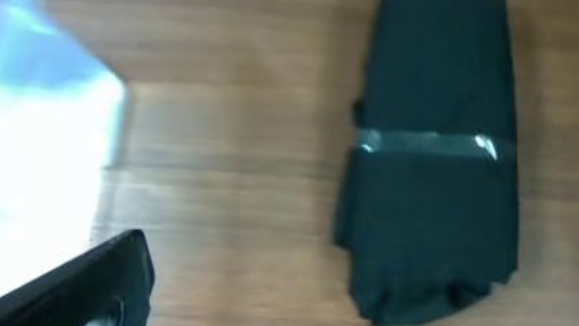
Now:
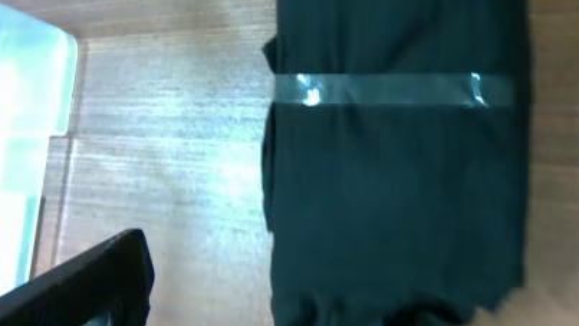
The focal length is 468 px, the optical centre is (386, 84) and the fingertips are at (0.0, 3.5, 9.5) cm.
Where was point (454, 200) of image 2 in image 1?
[480, 216]
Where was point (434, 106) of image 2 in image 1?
[469, 157]
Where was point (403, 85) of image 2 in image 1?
[449, 142]
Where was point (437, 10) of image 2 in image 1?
[472, 96]
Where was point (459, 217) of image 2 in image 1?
[483, 228]
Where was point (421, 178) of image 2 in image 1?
[461, 202]
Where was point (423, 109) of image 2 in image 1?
[461, 158]
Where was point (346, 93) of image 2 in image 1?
[414, 144]
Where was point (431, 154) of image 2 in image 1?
[467, 187]
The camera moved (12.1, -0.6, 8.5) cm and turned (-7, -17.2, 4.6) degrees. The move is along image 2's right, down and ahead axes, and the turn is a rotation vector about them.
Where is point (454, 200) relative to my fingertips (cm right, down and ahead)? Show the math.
In image 1: (480, 216)
Lens distortion: small
Without the rotation = (480, 216) rotated by (7, 17.2, -4.6) degrees = (645, 153)
Parallax in x = 645 - 454 = 191 px
Pixels from centre = 645 - 386 = 259 px
Depth = (focal length * move right - pixels from centre * move ahead) / parallax = (468 * 12.1 - 259 * 8.5) / 191 = (5662.8 - 2201.5) / 191 = 3461.3 / 191 = 18.1 cm
Right of the camera = (x - centre x) * depth / focal length = (454 - 386) * 18.1 / 468 = 2.6 cm
Down from the camera = (y - centre y) * depth / focal length = (200 - 84) * 18.1 / 468 = 4.5 cm
Offset = (right, down, depth) - fingertips = (2.6, 4.5, 18.1) - (0.0, 3.5, 9.5) = (2.6, 1.0, 8.6) cm
Is that point where the fingertips would close? no
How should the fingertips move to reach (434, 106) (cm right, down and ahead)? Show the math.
In image 1: (469, 157)
Lens distortion: small
Without the rotation = (469, 157) rotated by (7, 17.2, -4.6) degrees = (629, 90)
Parallax in x = 629 - 434 = 195 px
Pixels from centre = 629 - 386 = 243 px
Depth = (focal length * move right - pixels from centre * move ahead) / parallax = (468 * 12.1 - 243 * 8.5) / 195 = (5662.8 - 2065.5) / 195 = 3597.3 / 195 = 18.4 cm
Right of the camera = (x - centre x) * depth / focal length = (434 - 386) * 18.4 / 468 = 1.9 cm
Down from the camera = (y - centre y) * depth / focal length = (106 - 84) * 18.4 / 468 = 0.9 cm
Offset = (right, down, depth) - fingertips = (1.9, 0.9, 18.4) - (0.0, 3.5, 9.5) = (1.9, -2.6, 8.9) cm
Is that point where the fingertips would close? no
